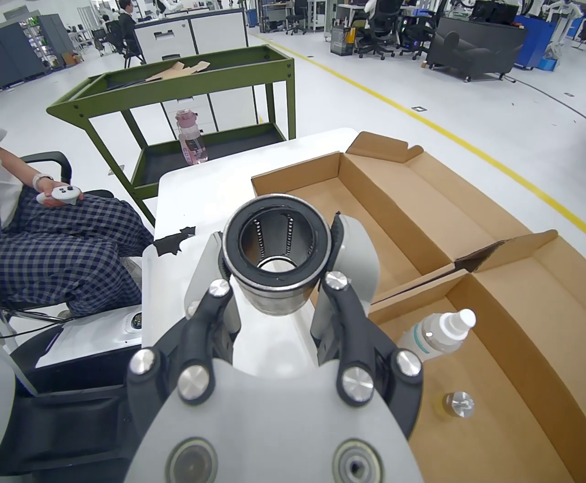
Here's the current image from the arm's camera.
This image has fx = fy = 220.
Operator: Guess how far the green metal cart located at (x=175, y=91) is from the lens. Report lengths in inches.
Robot: Close to 24 in.
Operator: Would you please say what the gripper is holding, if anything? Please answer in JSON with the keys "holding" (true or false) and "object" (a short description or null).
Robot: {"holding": true, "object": "hollow silver metal cylinder with a black inner ring"}
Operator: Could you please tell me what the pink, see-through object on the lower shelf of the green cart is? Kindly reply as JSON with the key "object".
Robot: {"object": "bottle"}
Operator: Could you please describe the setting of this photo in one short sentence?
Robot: It is a large indoor workspace with a pale floor, office chairs and a yellow floor line.
